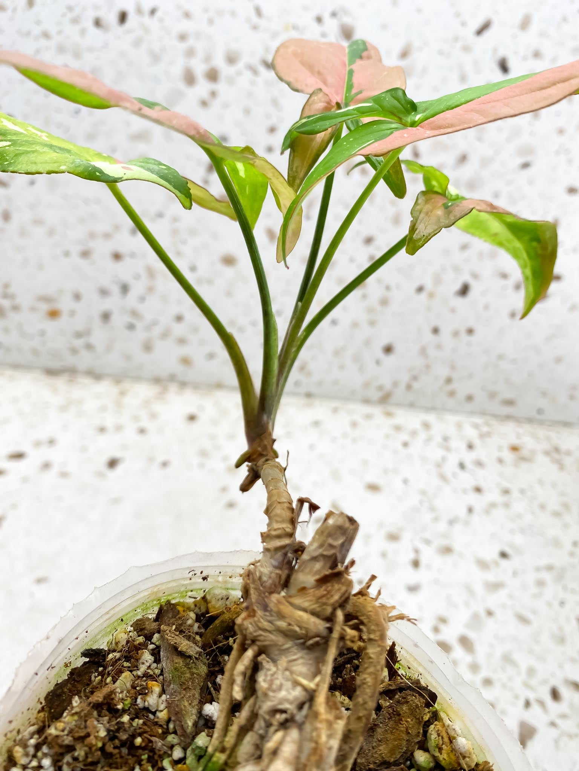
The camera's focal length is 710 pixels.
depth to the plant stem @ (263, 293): 17.8 cm
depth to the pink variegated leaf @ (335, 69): 18.2 cm
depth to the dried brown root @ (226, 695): 13.7 cm
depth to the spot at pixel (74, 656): 17.3 cm
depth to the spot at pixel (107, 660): 17.0 cm
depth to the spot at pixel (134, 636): 17.5 cm
